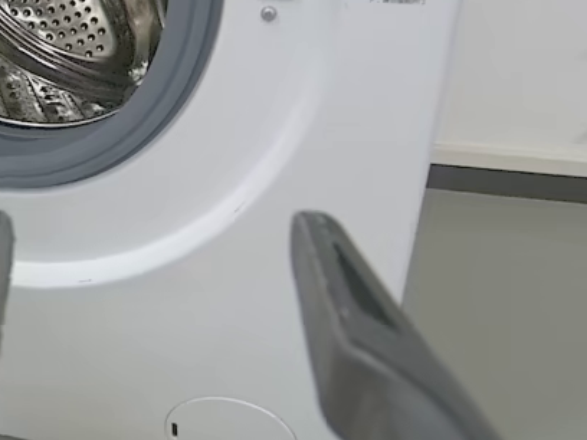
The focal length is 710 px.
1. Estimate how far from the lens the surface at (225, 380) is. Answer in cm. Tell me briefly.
Seen from the camera, the surface at (225, 380) lies at a depth of 57.7 centimeters.
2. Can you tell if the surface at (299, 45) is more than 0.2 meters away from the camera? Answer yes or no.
yes
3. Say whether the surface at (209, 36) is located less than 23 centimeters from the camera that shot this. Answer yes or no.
no
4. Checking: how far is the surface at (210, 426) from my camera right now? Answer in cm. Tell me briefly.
The estimated depth of the surface at (210, 426) from the camera is 61.2 centimeters.
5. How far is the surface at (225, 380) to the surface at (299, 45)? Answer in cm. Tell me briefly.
The distance separating the surface at (225, 380) and the surface at (299, 45) is roughly 28.2 centimeters.
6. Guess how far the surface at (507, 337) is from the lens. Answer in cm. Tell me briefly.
Looking through the camera, the surface at (507, 337) is about 89.9 centimeters away.
